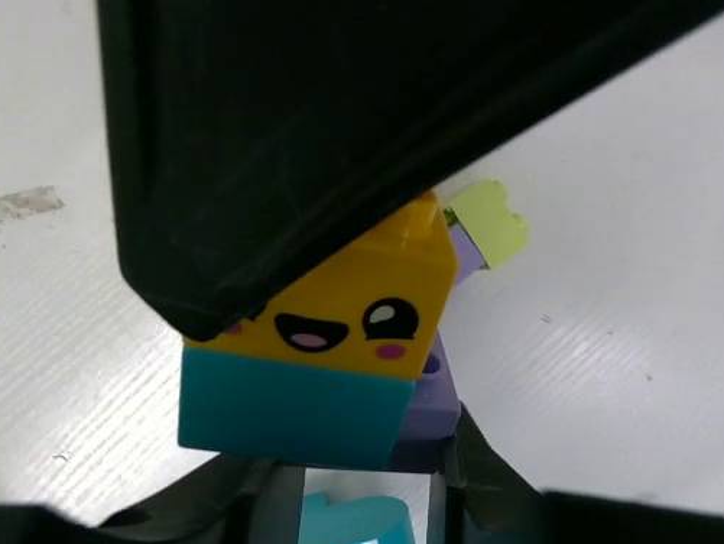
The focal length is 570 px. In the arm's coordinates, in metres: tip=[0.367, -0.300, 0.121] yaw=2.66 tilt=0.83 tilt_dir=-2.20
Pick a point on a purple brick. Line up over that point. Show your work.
Purple brick: pixel (431, 415)
Where the gripper would land: (325, 373)
Error right in the image: about 0.011 m
Error up in the image: about 0.008 m (measured in the arm's xy plane; from this camera angle, the point appears below the landing spot)
Image right, in the arm's axes = (cos(yaw), sin(yaw)) = (cos(2.66), sin(2.66)) = (-0.886, 0.463)
Image up, in the arm's axes = (-sin(yaw), cos(yaw)) = (-0.463, -0.886)
Move = error right * image right + error up * image up = 0.011 * (-0.886, 0.463) + 0.008 * (-0.463, -0.886) = (-0.013, -0.002) m
Goal = tip + move = (0.367, -0.300) + (-0.013, -0.002) = (0.354, -0.302) m
Distance to move = sqrt((-0.013)^2 + (-0.002)^2) = 0.013 m
Lined up to begin with (within 0.02 m)? 0.013 < 0.02, so yes
